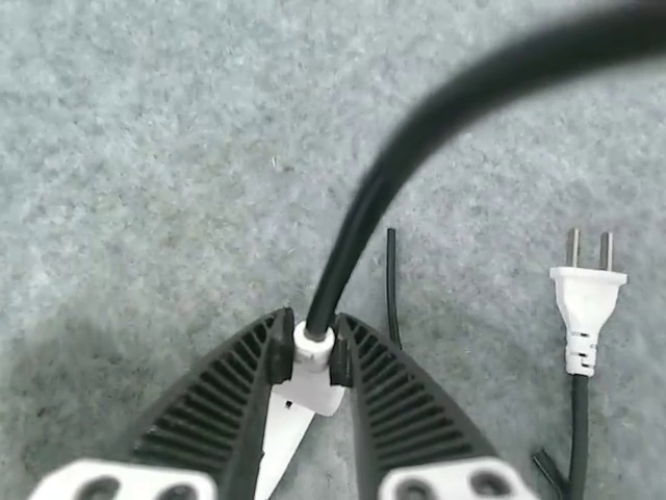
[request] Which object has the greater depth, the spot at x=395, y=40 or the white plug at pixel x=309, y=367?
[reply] Farther: the spot at x=395, y=40
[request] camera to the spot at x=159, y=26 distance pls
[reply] Around 21.5 cm.
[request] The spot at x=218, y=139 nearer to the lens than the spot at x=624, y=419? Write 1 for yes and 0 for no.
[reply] 0
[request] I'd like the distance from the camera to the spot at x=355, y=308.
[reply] Estimated at 18.1 cm.
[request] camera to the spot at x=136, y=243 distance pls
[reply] 18.8 cm.
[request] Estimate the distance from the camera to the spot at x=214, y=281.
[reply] Estimated at 18.4 cm.
